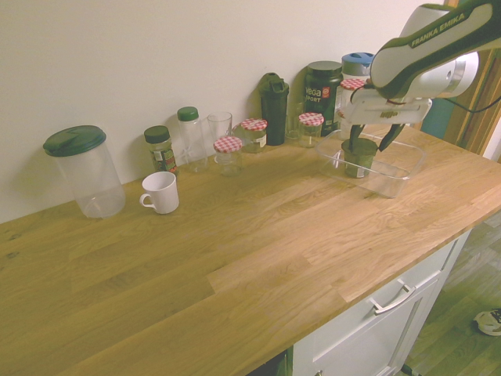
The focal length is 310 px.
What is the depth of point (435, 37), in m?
0.437
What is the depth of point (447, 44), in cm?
42.0
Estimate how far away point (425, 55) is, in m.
0.454
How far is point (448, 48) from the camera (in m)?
0.420
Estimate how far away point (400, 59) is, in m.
0.495
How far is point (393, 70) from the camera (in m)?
0.508
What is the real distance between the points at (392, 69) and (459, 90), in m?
0.140
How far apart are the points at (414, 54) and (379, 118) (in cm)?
25.5
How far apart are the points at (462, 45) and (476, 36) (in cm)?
1.9
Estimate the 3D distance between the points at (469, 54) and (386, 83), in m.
0.144
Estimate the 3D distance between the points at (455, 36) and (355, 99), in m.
0.274
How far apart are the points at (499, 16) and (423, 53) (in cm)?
10.3
